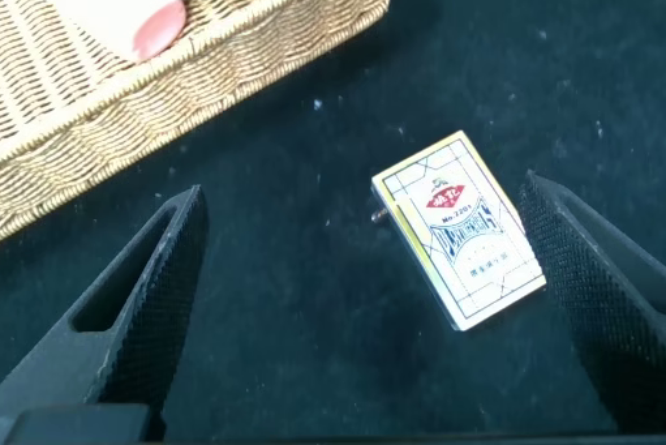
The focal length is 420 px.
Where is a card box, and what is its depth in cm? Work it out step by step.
Location: (460, 230)
Endpoints: (416, 154), (507, 305)
Apparent size = sqrt((507 - 416)^2 + (305 - 154)^2) = 176 px
Real size: about 9.6 cm
Distance = focal length * real size / apparent size = 420 * 9.6 / 176 = 22.9 cm
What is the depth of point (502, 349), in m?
0.232
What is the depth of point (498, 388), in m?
0.227
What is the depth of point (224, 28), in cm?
21.3
